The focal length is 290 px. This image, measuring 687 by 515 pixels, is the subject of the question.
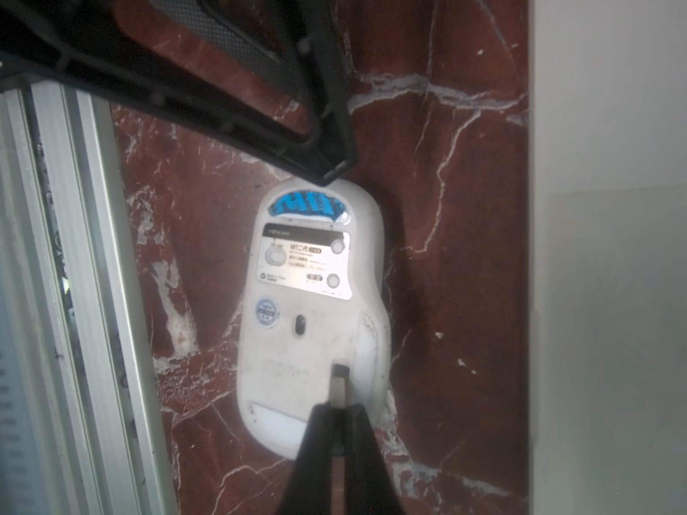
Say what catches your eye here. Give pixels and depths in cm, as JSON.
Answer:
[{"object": "small metal receiver", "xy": [338, 386], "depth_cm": 9.9}]

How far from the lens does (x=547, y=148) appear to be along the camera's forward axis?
0.363ft

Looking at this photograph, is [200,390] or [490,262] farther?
[200,390]

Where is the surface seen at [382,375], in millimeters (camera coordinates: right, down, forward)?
(14, 39, 104)

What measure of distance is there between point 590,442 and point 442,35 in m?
0.166

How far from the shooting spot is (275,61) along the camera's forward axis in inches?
4.56

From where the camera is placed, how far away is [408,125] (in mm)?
126

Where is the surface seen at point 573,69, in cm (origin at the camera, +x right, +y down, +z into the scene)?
(8.3, -6.4, 10.6)

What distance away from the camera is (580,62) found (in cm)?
10.6

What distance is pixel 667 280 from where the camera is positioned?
0.109m

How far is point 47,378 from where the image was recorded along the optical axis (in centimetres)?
17.9

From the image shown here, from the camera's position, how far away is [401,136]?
127 millimetres

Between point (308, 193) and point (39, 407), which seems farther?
point (39, 407)

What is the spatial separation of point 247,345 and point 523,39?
0.157m

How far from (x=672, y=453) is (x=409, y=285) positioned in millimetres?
114

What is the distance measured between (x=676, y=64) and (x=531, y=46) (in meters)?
0.045

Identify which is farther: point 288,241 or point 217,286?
point 217,286

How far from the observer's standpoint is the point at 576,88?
0.107 metres
